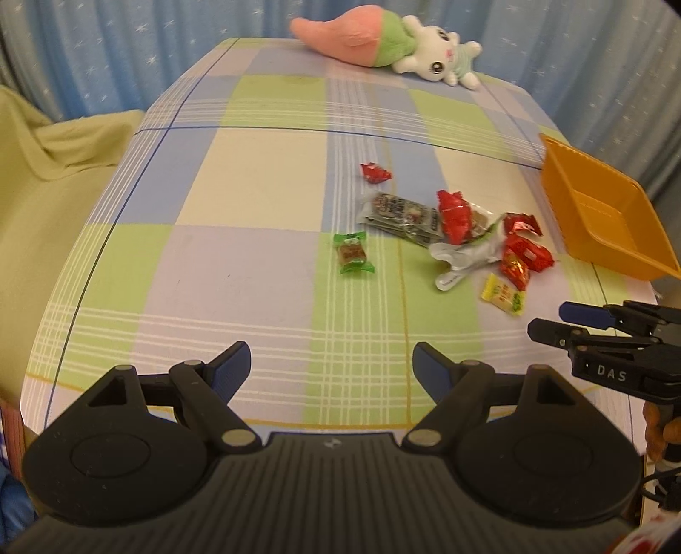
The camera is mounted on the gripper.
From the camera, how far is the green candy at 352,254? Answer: 10.8 inches
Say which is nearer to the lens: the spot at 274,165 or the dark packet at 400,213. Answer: The dark packet at 400,213
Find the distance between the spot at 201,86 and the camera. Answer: 17.5 inches
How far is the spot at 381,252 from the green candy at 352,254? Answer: 1.4 inches
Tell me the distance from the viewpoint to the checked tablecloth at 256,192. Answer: 12.7 inches
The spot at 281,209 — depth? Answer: 12.3 inches
